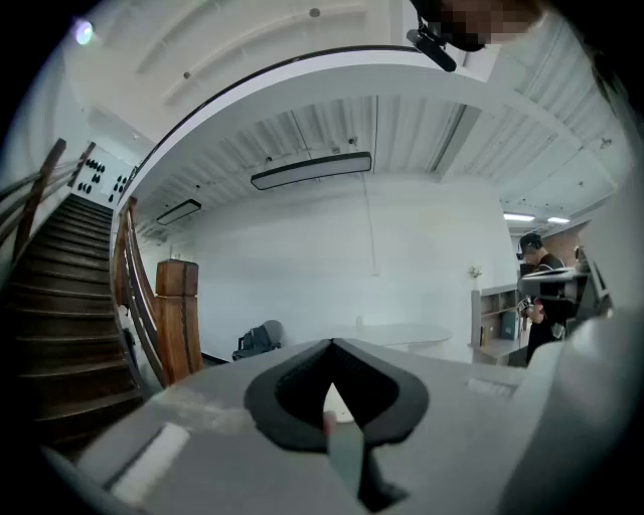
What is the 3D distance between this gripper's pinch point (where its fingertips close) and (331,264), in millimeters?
1534

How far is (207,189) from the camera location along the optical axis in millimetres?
1771

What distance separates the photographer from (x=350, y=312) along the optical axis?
150.7cm

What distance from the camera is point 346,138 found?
123.6 centimetres

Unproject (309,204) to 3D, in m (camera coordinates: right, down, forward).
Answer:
(-0.197, -0.693, 1.838)

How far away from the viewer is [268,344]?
1518 millimetres

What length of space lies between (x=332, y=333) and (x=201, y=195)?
264.1cm

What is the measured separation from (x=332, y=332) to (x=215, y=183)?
2353mm

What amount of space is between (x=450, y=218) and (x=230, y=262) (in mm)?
2878

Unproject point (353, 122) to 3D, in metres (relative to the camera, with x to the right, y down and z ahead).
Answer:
(0.253, -1.223, 1.062)

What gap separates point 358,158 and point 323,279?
1210 millimetres

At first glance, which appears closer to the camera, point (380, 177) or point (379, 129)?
point (379, 129)

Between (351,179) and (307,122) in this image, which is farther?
(351,179)

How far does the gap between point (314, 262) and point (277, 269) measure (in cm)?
47.4

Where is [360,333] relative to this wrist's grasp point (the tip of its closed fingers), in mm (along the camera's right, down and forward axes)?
(304, 594, 1129)

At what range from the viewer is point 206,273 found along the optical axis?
205.9 cm

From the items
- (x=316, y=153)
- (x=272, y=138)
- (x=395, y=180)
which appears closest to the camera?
(x=272, y=138)

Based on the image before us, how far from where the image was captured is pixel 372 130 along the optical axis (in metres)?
1.121

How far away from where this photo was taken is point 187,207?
62.38 inches

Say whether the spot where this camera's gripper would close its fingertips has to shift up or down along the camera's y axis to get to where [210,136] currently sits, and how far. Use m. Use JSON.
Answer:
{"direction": "up", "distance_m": 1.037}

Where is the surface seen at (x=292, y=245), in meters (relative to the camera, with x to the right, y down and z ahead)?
(-0.392, -0.166, 1.787)

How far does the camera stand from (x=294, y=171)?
1.234 m

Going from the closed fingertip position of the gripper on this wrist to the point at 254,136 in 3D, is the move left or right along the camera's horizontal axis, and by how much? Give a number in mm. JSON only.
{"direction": "left", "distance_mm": 684}

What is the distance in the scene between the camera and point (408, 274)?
1.446 meters

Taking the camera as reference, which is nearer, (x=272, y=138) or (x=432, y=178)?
(x=272, y=138)

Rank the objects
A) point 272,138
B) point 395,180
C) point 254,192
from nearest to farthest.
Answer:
point 272,138, point 395,180, point 254,192

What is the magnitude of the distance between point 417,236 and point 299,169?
53.69 inches
